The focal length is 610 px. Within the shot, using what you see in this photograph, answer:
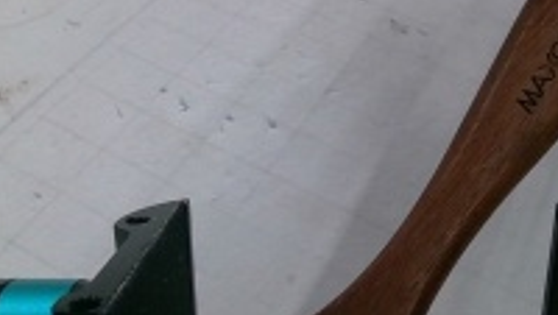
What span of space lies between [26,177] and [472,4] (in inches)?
7.31

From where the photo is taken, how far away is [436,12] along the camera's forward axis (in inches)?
9.85

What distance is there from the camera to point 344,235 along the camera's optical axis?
17.7 centimetres

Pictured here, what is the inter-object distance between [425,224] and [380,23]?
0.164 metres

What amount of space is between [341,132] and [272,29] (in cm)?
5.6

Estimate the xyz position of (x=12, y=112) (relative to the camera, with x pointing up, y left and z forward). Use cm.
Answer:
(1.4, 8.4, 19.8)

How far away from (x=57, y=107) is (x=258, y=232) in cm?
8.0

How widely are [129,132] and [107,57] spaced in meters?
0.037

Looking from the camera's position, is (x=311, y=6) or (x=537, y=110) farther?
(x=311, y=6)

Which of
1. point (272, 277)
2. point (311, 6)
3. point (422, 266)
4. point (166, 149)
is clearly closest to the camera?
point (422, 266)

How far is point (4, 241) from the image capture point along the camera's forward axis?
0.554ft

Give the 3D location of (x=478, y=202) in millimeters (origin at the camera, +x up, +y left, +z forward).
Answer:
(-7, -30, 90)

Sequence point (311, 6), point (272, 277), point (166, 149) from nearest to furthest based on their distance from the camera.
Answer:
point (272, 277), point (166, 149), point (311, 6)

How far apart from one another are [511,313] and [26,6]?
198 millimetres

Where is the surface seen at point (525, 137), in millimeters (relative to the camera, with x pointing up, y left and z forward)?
(3, -39, 94)

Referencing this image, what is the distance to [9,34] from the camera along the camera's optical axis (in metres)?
0.222

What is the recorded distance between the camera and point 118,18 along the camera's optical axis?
232 millimetres

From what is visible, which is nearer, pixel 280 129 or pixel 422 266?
pixel 422 266

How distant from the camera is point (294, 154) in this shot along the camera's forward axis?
0.196m

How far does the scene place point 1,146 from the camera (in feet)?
0.623

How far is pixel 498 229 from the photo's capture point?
183 millimetres

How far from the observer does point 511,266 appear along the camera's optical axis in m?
0.174

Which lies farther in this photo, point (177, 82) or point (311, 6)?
point (311, 6)
